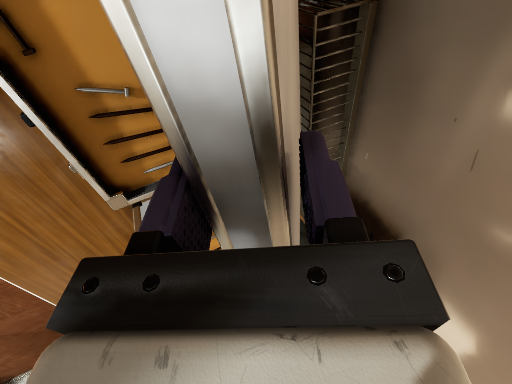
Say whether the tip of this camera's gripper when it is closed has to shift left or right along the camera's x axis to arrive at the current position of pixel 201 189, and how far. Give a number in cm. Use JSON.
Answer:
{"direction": "left", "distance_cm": 2.2}

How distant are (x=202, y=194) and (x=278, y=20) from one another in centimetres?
6.9

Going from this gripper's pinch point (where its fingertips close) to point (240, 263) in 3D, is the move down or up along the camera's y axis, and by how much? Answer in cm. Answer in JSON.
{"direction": "down", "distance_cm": 3.2}

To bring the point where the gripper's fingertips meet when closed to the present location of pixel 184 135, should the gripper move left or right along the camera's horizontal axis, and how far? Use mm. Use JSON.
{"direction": "left", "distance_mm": 23}

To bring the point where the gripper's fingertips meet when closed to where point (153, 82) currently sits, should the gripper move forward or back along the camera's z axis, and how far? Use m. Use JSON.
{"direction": "back", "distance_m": 0.059}

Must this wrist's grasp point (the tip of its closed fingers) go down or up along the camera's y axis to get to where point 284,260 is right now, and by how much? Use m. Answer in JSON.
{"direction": "down", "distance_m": 0.031}

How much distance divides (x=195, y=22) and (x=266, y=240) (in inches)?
3.93

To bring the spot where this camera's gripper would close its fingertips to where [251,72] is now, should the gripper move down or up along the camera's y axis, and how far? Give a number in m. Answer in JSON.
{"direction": "up", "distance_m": 0.018}

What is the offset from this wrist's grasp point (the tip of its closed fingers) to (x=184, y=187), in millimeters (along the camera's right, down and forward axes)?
(-28, 11, -31)

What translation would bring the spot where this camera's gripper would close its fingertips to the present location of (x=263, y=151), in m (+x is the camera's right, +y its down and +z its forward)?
(0.004, -0.001, -0.046)

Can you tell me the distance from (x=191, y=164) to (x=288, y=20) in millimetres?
90

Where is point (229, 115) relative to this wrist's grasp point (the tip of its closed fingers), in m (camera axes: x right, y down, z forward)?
(-0.007, -0.011, -0.053)

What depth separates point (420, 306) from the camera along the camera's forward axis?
0.174ft

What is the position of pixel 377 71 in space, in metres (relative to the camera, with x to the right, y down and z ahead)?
(0.173, -0.171, 0.354)

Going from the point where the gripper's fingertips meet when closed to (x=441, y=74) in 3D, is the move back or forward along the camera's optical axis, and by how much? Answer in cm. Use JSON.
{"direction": "forward", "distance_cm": 14.5}

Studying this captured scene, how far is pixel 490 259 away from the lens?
30.1 cm

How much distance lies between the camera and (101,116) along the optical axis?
13.09 inches

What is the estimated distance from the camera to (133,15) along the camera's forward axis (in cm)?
6.0

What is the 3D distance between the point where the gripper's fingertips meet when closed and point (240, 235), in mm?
37

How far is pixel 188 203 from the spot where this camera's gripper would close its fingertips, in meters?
0.04
